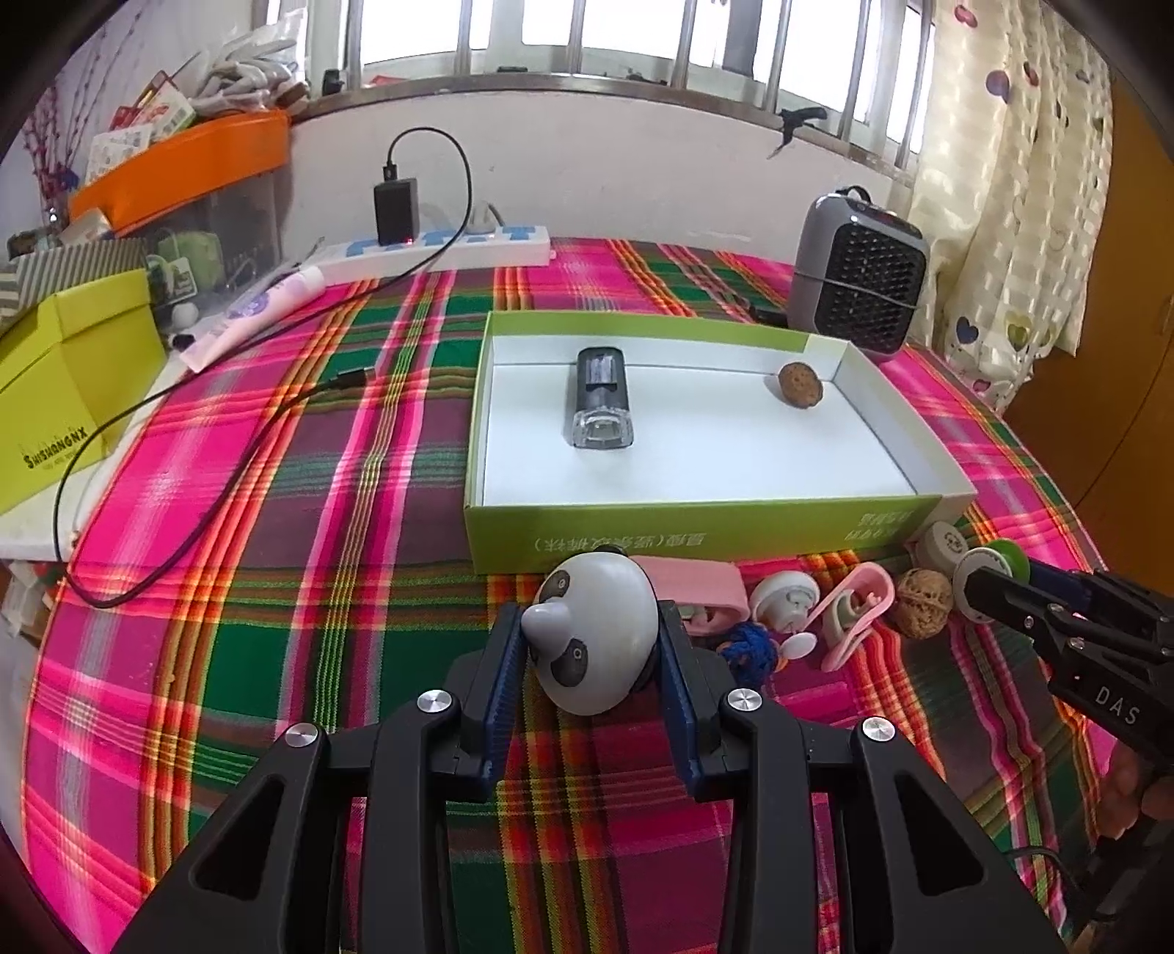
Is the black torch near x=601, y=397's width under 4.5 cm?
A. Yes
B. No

A

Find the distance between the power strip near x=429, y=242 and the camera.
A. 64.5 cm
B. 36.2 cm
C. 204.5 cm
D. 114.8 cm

B

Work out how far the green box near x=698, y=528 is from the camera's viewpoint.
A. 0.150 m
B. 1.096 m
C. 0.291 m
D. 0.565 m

A

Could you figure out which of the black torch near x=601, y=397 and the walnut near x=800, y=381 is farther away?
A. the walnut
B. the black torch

A

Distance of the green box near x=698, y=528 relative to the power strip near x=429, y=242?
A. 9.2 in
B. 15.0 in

B

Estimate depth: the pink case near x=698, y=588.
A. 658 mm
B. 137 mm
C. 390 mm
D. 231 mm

B

